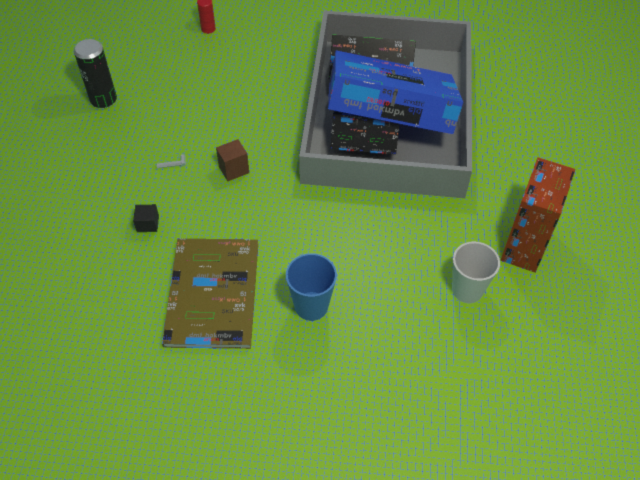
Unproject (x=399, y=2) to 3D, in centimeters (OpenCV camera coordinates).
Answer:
(17.7, -52.8, 169.9)

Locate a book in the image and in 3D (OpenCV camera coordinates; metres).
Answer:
(212, 294), at (-0.175, 0.089, 1.242)

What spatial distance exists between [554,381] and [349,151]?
0.557m

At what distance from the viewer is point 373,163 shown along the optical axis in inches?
52.27

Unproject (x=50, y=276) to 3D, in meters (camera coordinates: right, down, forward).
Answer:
(-0.450, 0.061, 1.276)

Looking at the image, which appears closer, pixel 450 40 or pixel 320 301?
pixel 320 301

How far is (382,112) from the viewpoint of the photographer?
1.329m

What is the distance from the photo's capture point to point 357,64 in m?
1.383

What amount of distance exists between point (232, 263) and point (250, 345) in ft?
0.498

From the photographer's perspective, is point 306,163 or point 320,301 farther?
point 306,163

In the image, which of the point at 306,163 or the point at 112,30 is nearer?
the point at 306,163

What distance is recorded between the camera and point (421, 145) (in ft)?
4.749

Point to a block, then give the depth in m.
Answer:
(146, 218), 1.302 m

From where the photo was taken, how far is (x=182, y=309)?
1.226m

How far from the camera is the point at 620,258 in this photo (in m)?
1.304

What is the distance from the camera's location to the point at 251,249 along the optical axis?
50.95 inches

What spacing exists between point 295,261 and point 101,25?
0.805m

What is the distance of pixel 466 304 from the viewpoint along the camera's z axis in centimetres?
124.9

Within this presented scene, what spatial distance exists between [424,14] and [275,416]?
3.200ft
